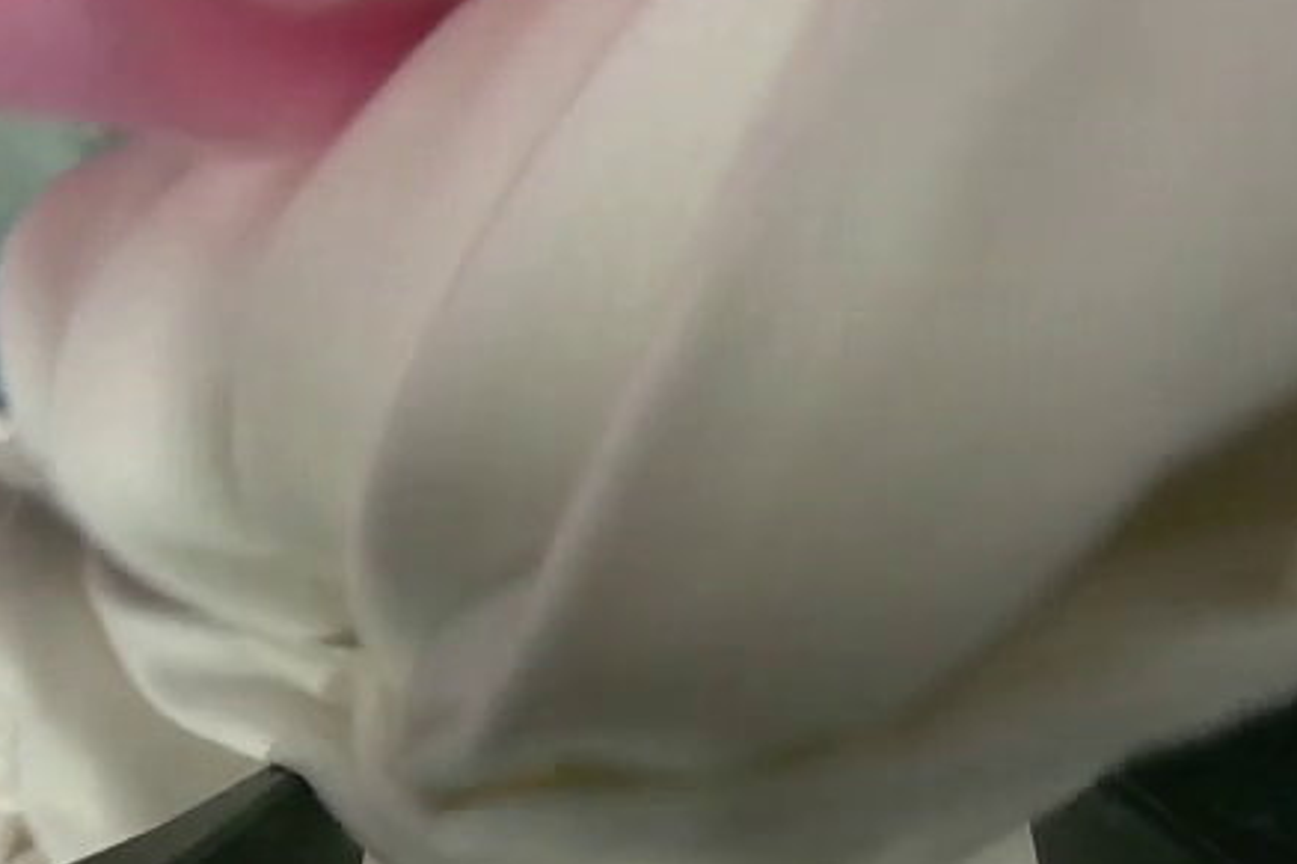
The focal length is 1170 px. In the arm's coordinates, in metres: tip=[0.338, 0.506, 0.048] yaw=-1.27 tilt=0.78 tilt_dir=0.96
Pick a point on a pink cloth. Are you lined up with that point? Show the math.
Pink cloth: at (28, 16)
Spot straight below the gripper: (695, 760)
Error right in the picture: about -0.005 m
Error up in the picture: about 0.077 m
Picture right, in the arm's axes = (cos(yaw), sin(yaw)) = (cos(-1.27), sin(-1.27)) = (0.296, -0.955)
Picture up, in the arm's axes = (-sin(yaw), cos(yaw)) = (0.955, 0.296)
Move = error right * picture right + error up * picture up = -0.005 * (0.296, -0.955) + 0.077 * (0.955, 0.296) = (0.072, 0.028) m
Goal = tip + move = (0.338, 0.506) + (0.072, 0.028) = (0.410, 0.534) m
Length of the move = sqrt(0.072^2 + 0.028^2) = 0.077 m
Lined up (within 0.02 m)? 0.077 >= 0.02, so no
